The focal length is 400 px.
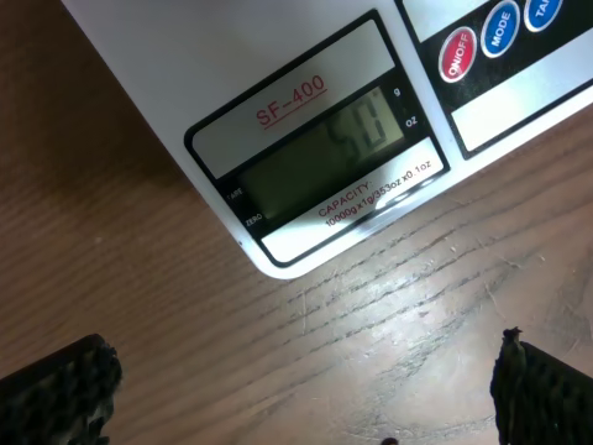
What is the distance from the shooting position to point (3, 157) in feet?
0.473

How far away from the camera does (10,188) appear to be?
0.483 feet

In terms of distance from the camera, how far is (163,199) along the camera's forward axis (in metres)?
0.150

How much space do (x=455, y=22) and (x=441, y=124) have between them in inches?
1.16

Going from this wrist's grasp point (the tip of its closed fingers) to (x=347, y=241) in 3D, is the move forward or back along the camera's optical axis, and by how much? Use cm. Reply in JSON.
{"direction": "forward", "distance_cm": 4.5}

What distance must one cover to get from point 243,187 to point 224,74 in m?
0.034

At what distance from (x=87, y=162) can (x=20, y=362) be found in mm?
90

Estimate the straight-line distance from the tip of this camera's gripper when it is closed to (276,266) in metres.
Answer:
0.050

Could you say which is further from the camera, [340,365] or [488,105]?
[340,365]

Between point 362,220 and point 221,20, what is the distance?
0.246 feet

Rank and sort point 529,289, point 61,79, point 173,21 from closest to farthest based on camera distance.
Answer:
1. point 173,21
2. point 61,79
3. point 529,289

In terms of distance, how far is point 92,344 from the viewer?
9.1 centimetres

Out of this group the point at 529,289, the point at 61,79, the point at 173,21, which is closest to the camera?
the point at 173,21

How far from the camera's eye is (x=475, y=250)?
15.8 cm

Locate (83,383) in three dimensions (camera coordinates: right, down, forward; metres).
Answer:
(-0.046, 0.035, 0.087)

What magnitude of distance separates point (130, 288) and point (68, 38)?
0.091 m

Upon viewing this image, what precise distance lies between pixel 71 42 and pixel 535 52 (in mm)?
150

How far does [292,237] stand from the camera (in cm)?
13.7

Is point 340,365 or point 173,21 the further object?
point 340,365

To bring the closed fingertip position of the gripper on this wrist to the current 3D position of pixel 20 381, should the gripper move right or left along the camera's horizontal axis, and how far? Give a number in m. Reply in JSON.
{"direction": "left", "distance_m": 0.051}

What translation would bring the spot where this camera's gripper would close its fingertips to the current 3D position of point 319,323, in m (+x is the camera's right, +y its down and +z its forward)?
(0.008, 0.008, 0.070)

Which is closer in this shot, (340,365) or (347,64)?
(347,64)

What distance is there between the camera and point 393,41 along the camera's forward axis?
0.117 meters

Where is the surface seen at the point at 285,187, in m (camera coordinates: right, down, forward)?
(-0.003, -0.011, 0.131)

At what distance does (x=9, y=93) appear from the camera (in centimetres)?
13.8

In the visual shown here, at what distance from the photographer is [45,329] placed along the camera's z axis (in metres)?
0.163

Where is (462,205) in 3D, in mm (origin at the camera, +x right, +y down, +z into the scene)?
(64, -6, 153)
